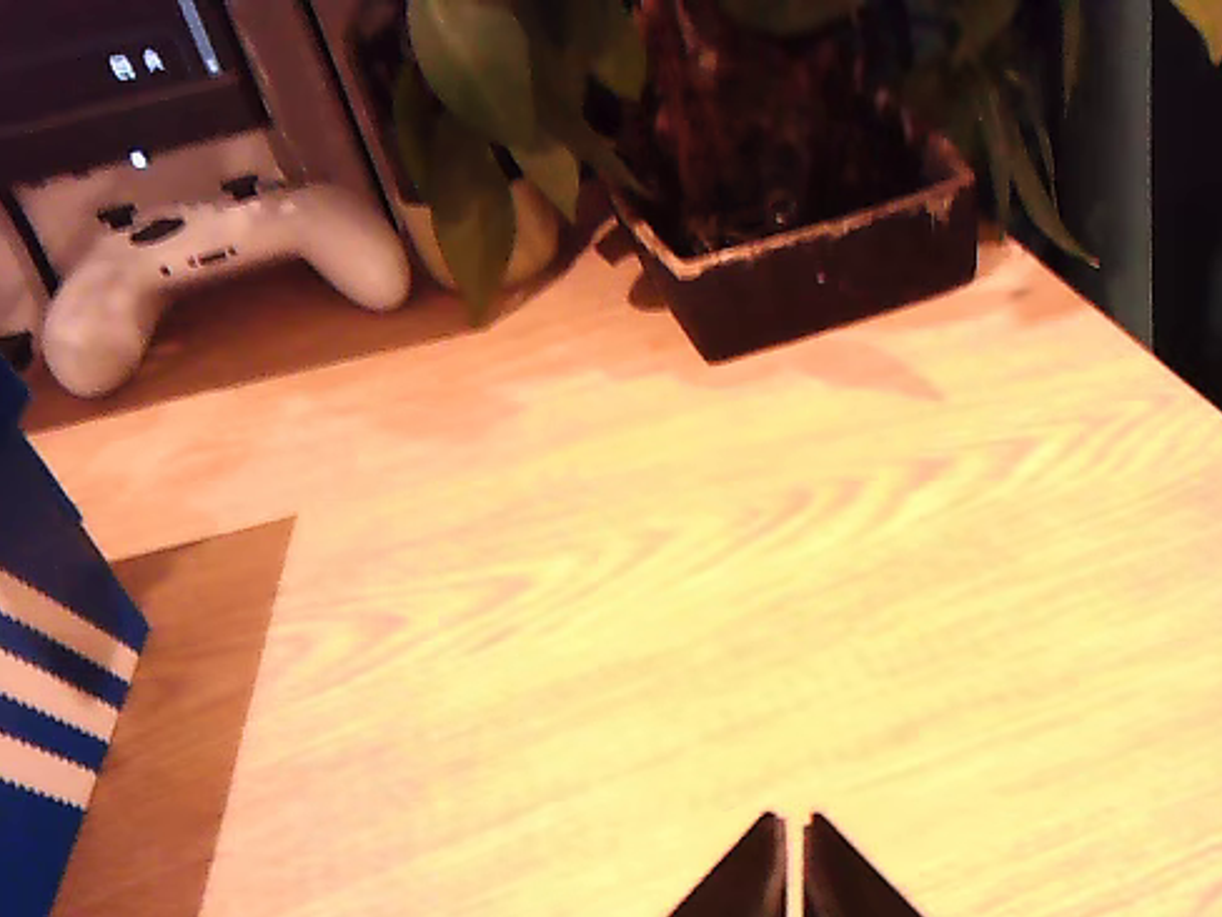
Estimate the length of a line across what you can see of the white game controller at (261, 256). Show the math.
True size ≈ 14.9 cm
Opposite edges: (46, 321), (385, 220)
Apparent size = √((385 - 46)² + (321 - 220)²) = 354 px
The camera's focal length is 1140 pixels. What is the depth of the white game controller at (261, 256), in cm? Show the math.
Distance = focal length × true size / apparent size = 1140 × 14.9 / 354 = 48.0 cm
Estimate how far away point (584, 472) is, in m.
0.402
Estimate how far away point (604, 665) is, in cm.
32.4
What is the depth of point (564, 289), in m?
0.518
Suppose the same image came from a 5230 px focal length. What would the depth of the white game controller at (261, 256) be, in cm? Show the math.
Distance = focal length × true size / apparent size = 5230 × 14.9 / 354 = 220.1 cm
